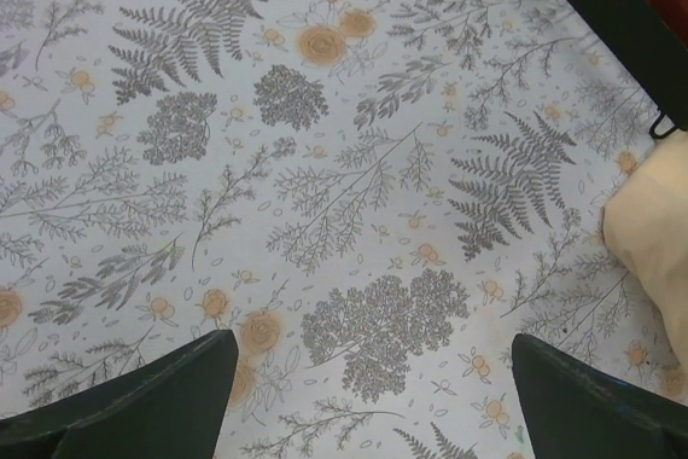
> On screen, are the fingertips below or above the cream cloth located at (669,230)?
Below.
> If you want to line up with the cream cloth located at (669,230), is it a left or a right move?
Right.
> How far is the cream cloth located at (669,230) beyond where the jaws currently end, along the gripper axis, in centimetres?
~19.2 cm.
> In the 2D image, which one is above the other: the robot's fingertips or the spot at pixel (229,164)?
The spot at pixel (229,164).
